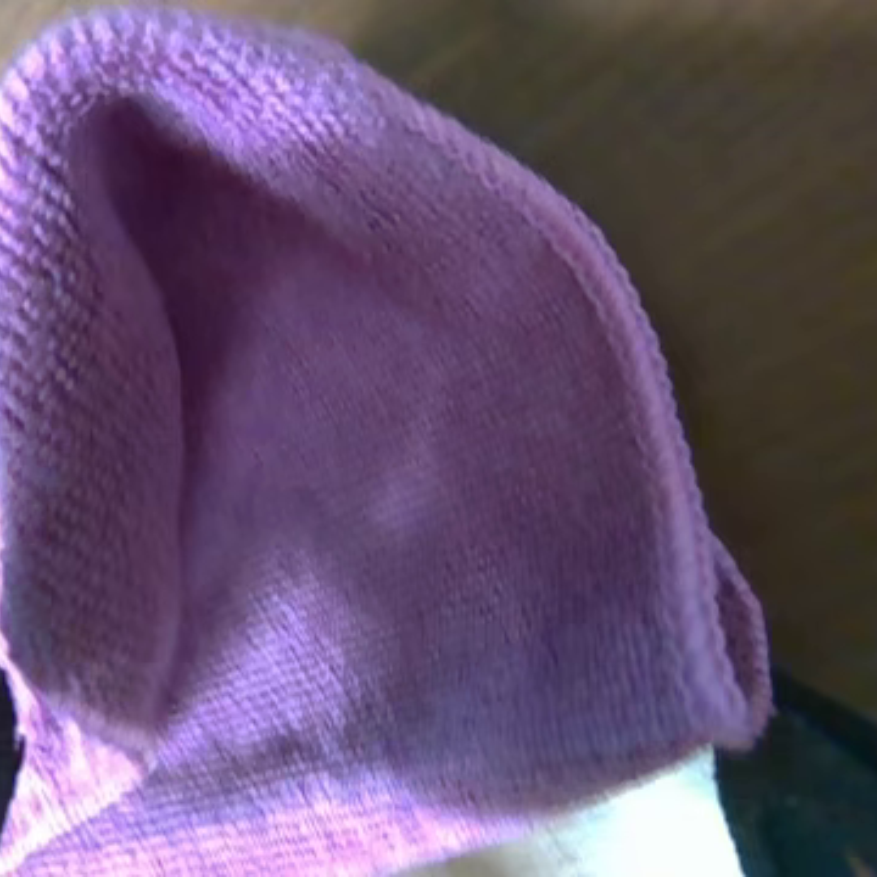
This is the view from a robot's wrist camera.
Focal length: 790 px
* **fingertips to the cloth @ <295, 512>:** 31 millimeters
